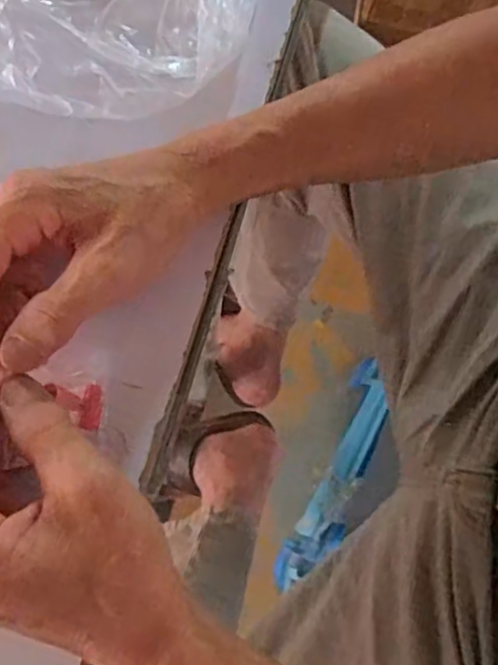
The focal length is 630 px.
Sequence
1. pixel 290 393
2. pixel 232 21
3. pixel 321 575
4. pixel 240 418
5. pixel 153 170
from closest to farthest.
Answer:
1. pixel 153 170
2. pixel 232 21
3. pixel 321 575
4. pixel 240 418
5. pixel 290 393

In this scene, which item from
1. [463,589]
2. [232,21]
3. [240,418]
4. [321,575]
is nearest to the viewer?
[232,21]

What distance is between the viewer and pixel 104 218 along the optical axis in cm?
25.9

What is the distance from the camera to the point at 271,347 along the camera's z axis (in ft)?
2.582

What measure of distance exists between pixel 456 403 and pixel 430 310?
0.227 feet

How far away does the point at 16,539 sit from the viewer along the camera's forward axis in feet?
0.774

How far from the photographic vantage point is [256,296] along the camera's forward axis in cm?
75.1

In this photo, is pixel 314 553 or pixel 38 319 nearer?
pixel 38 319

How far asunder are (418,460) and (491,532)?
0.094 metres

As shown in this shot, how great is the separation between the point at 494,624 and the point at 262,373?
45.7cm

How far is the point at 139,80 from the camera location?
11.81 inches

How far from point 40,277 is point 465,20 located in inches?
9.94

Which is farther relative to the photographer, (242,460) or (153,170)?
(242,460)

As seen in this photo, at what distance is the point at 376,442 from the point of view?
0.863 m

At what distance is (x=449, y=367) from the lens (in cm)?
47.2

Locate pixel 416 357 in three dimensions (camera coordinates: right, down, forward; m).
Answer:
(0.123, 0.014, 0.490)

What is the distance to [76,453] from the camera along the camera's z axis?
9.78 inches

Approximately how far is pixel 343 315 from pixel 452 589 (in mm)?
741

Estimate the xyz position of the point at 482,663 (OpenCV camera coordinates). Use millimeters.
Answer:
(127, 179, 395)

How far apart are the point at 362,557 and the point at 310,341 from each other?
64.5 cm

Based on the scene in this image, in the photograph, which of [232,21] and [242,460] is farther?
[242,460]

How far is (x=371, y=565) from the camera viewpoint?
46.6cm

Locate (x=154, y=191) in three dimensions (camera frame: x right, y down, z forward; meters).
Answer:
(-0.042, -0.063, 0.268)
